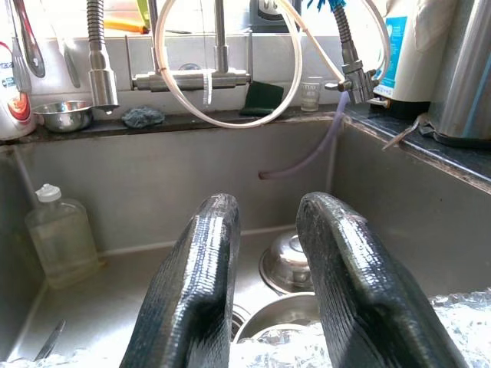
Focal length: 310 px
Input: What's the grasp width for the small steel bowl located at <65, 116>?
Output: approximately 8.1 centimeters
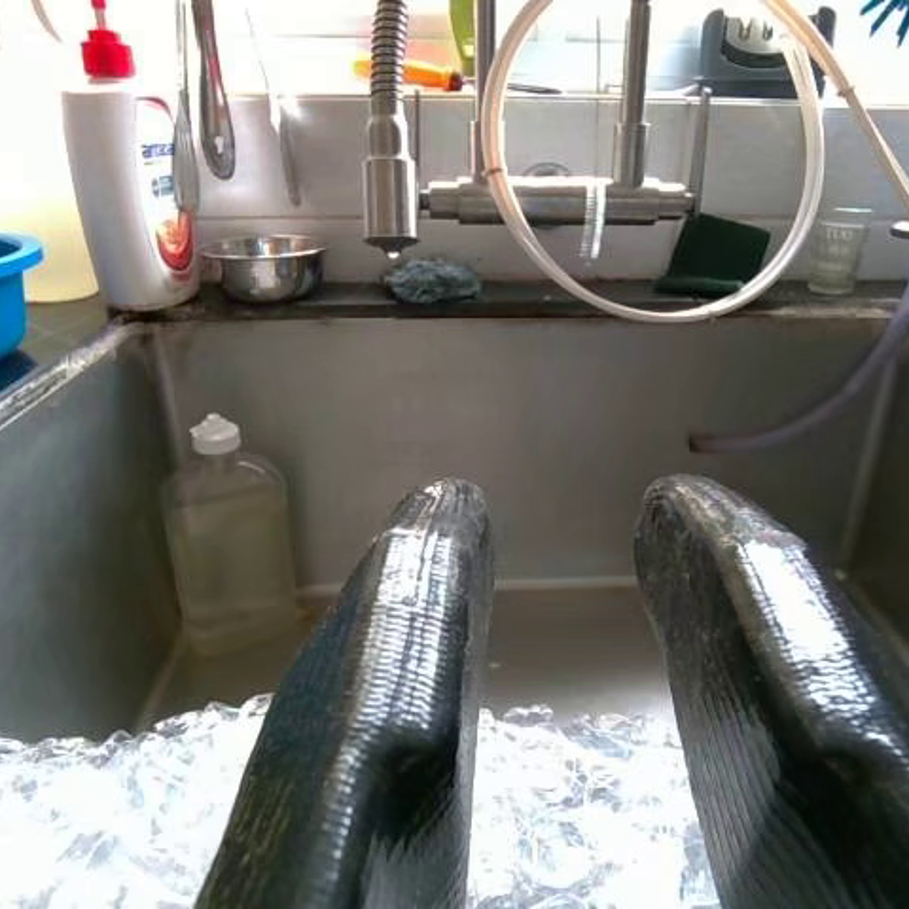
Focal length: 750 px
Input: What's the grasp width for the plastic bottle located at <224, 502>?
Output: approximately 7.4 centimeters
